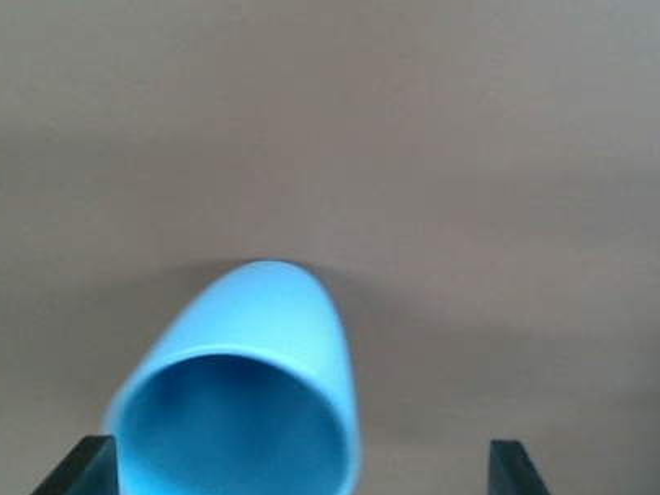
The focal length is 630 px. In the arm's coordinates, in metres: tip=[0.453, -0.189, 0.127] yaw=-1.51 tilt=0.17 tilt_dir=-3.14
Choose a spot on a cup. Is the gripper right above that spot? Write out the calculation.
Cup: pixel (232, 422)
Where the gripper would land: (317, 366)
Offset right in the picture ≈ -0.039 m
Offset up in the picture ≈ -0.049 m
Picture right, in the arm's axes = (cos(yaw), sin(yaw)) = (cos(-1.51), sin(-1.51)) = (0.061, -0.998)
Picture up, in the arm's axes = (-sin(yaw), cos(yaw)) = (0.998, 0.061)
Move = offset right * picture right + offset up * picture up = -0.039 * (0.061, -0.998) + (-0.049) * (0.998, 0.061) = (-0.051, 0.036) m
Target = tip + move = (0.453, -0.189) + (-0.051, 0.036) = (0.402, -0.153) m
Distance to move = sqrt((-0.051)^2 + 0.036^2) = 0.062 m
Lined up (within 0.02 m)? 0.062 >= 0.02, so no
